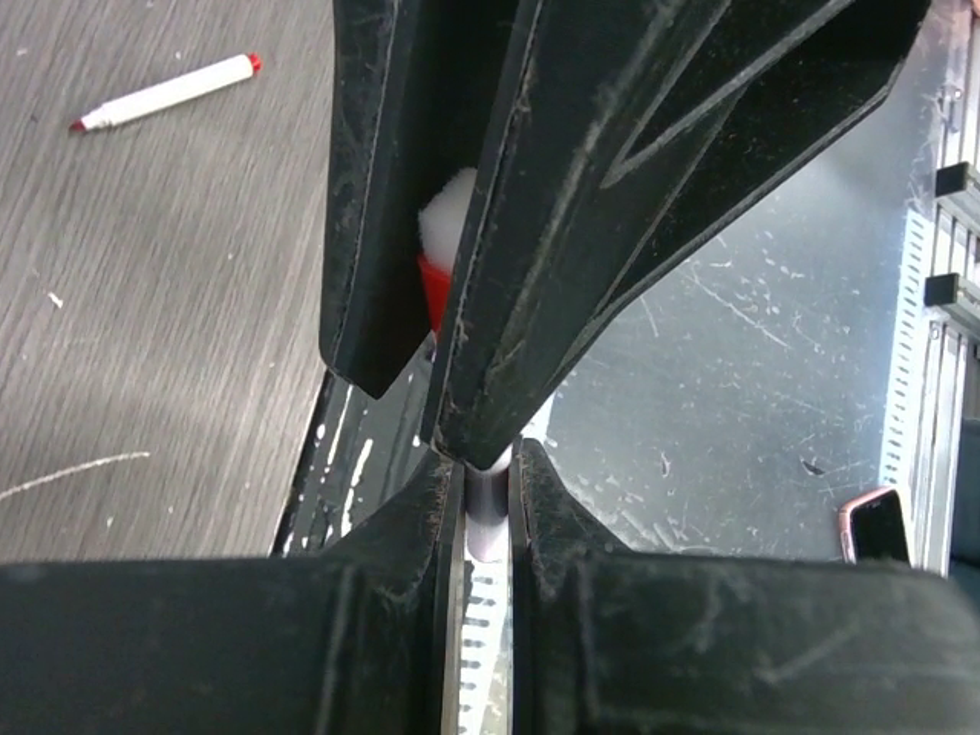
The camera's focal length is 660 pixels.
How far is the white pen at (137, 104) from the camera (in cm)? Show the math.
Actual size ~ 8.7 cm
Edges: (71, 128), (259, 61)
Apparent size = sqrt((259 - 71)**2 + (128 - 61)**2) = 200 px
Depth = focal length * actual size / apparent size = 660 * 8.7 / 200 = 28.7 cm
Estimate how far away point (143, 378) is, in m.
0.280
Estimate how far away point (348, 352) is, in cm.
9.0
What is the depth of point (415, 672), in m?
0.066
